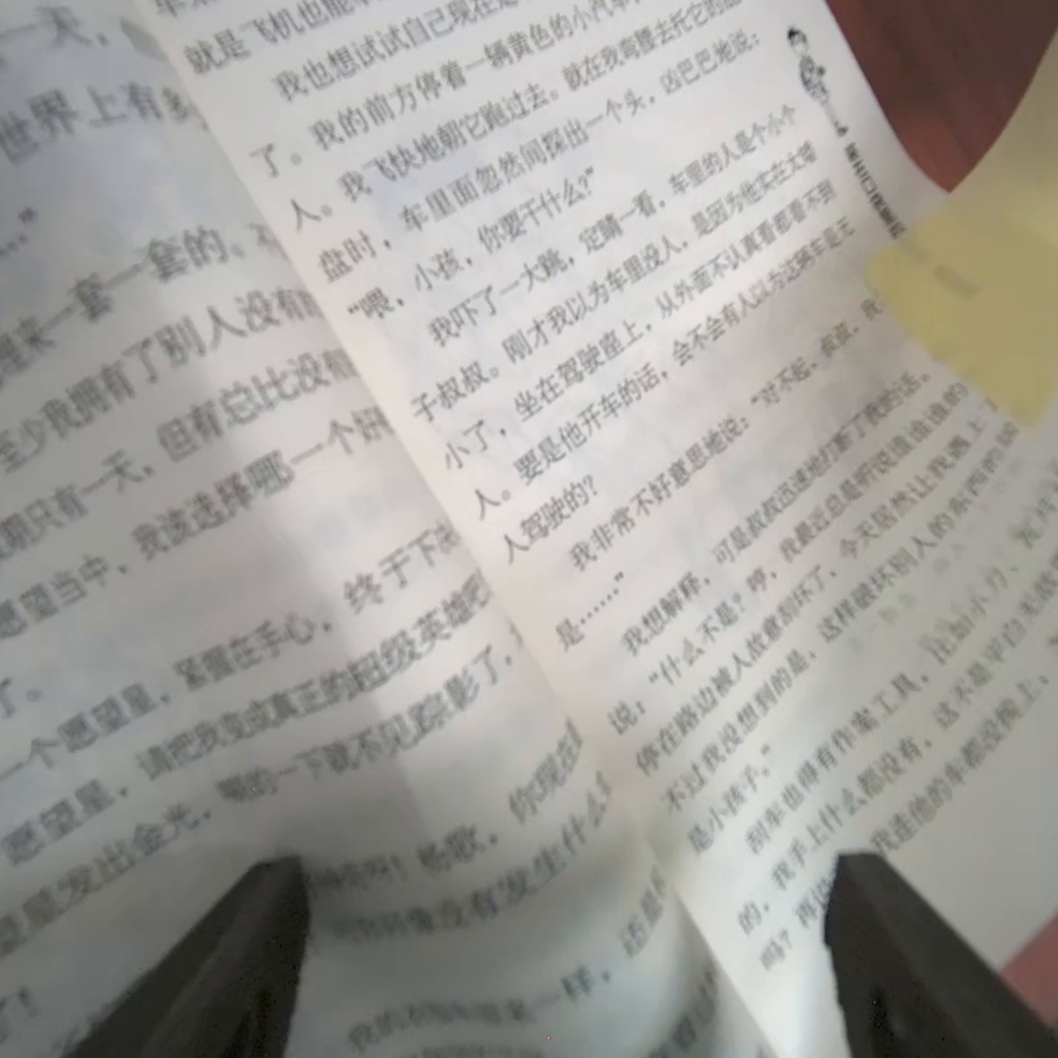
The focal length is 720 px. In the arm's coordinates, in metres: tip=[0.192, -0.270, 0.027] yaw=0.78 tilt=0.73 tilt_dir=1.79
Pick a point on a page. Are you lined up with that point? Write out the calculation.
Page: pixel (34, 620)
Where the gripper would land if lowered straight down: (566, 860)
Error right in the image ≈ -0.066 m
Error up in the image ≈ 0.031 m
Image right, in the arm's axes = (cos(yaw), sin(yaw)) = (cos(0.78), sin(0.78)) = (0.711, 0.703)
Image up, in the arm's axes = (-sin(yaw), cos(yaw)) = (-0.703, 0.711)
Move = error right × image right + error up × image up = -0.066 × (0.711, 0.703) + 0.031 × (-0.703, 0.711) = (-0.069, -0.024) m
Goal = tip + move = (0.192, -0.270) + (-0.069, -0.024) = (0.123, -0.294) m
Distance to move = √((-0.069)² + (-0.024)²) = 0.073 m
Lined up (within 0.02 m)? 0.073 ≥ 0.02, so no
